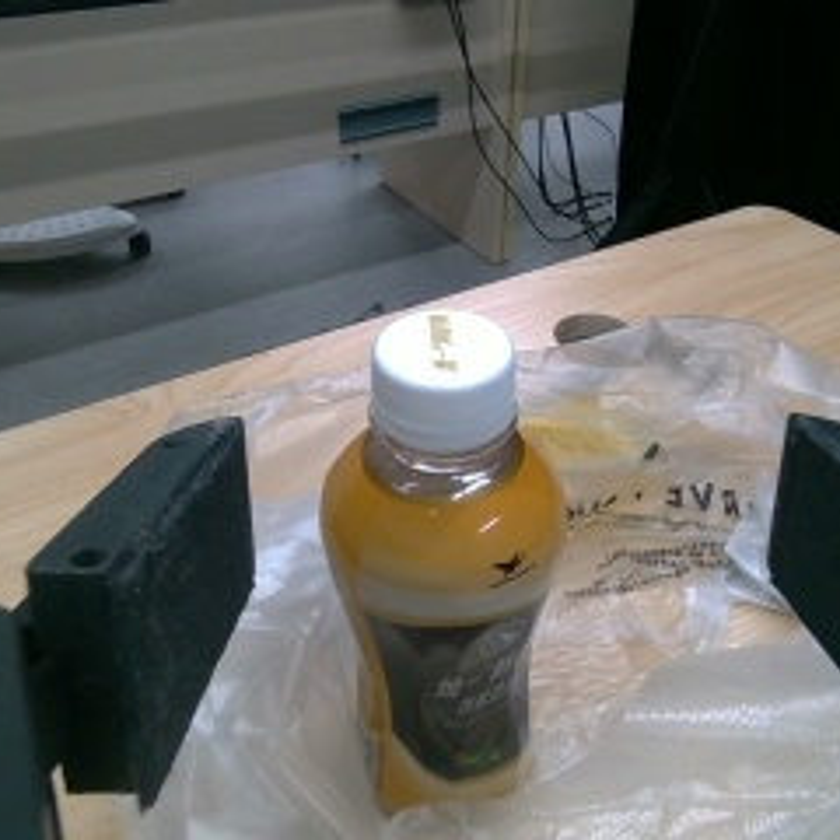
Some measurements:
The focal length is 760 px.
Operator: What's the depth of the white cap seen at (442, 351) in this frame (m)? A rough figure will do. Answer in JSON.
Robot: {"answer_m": 0.15}
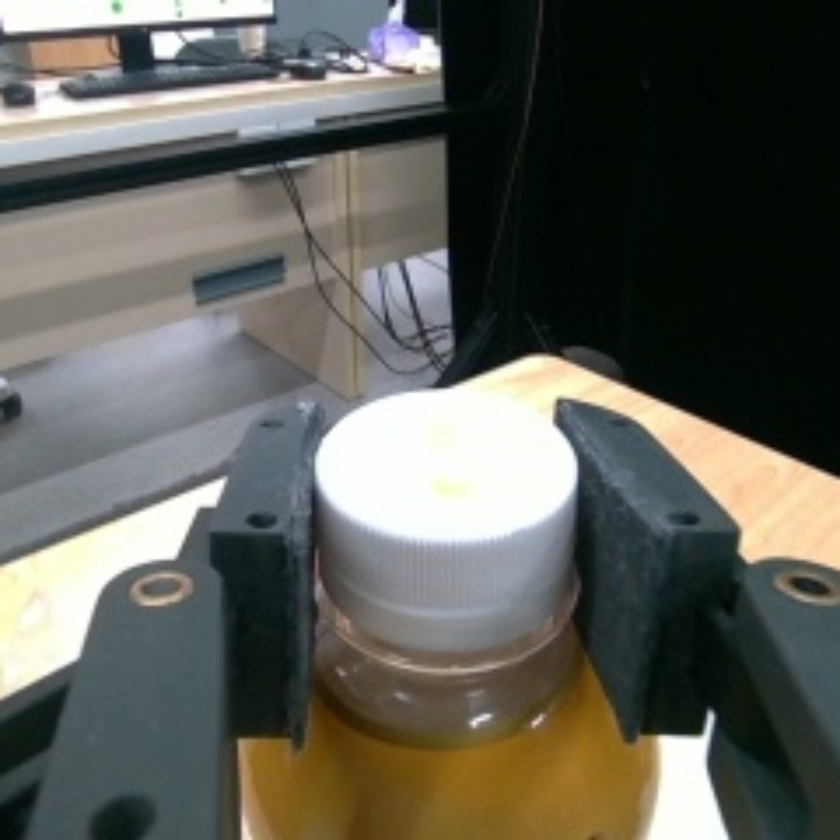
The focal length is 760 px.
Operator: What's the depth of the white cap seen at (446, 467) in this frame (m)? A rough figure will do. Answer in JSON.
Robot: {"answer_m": 0.09}
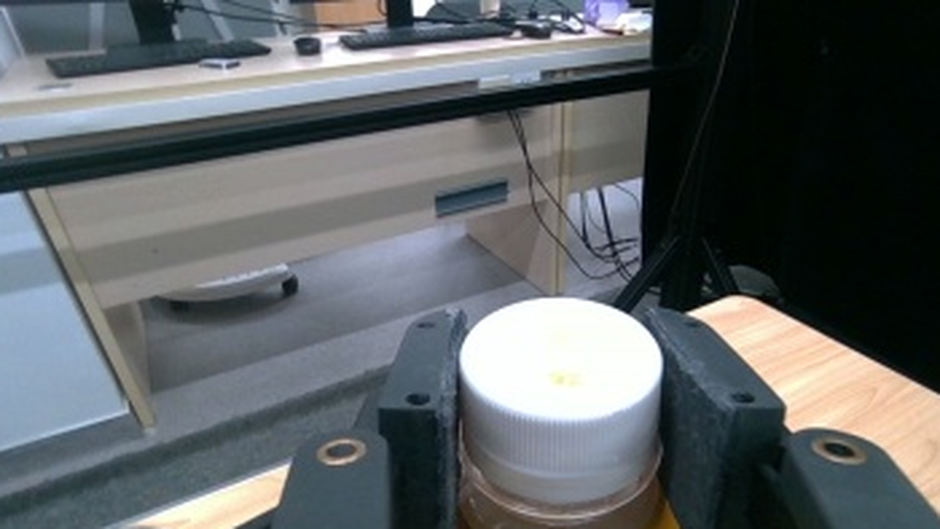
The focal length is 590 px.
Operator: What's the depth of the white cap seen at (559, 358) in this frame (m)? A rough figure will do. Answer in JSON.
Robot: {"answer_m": 0.09}
